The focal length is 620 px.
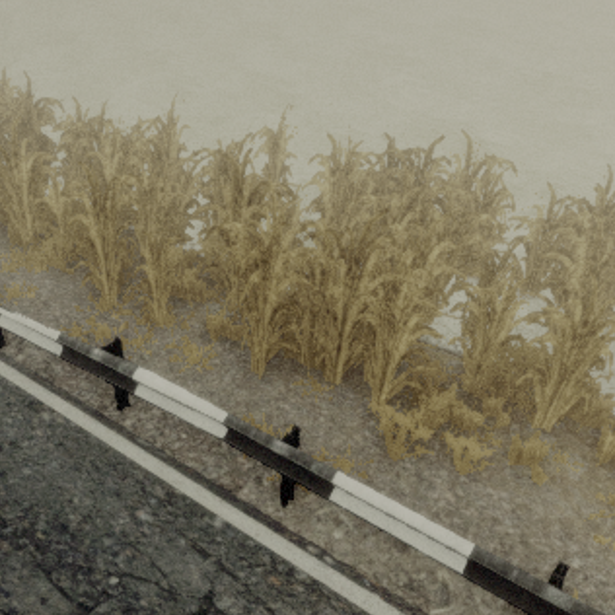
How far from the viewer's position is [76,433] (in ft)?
19.0

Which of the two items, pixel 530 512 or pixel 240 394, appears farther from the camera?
pixel 240 394

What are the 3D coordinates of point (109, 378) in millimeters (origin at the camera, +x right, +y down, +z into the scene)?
(-1886, 673, 5634)

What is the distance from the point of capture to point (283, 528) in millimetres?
5313

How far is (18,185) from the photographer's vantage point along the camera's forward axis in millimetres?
8529

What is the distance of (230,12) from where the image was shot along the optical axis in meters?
27.1

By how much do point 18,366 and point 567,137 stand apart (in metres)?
13.6

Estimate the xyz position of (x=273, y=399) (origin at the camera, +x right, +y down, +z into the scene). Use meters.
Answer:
(-0.41, 1.00, 6.74)

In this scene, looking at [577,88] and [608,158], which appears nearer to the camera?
[608,158]

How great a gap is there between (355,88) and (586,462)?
14444 mm

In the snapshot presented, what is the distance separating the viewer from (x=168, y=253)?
722 cm

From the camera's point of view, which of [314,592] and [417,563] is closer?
[314,592]

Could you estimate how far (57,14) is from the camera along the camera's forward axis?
1044 inches

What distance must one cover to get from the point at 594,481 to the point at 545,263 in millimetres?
3590

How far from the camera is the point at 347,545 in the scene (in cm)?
530

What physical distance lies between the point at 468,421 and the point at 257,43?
64.5 feet

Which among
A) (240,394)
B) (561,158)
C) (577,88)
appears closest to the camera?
(240,394)

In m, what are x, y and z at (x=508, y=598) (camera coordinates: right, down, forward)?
(1.26, 1.91, 4.31)

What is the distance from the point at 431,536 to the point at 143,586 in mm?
2157

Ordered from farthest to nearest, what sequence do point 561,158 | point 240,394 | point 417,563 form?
1. point 561,158
2. point 240,394
3. point 417,563

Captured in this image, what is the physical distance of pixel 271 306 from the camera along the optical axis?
6.48 meters

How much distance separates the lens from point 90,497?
5.17 m

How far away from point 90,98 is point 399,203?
12754 millimetres
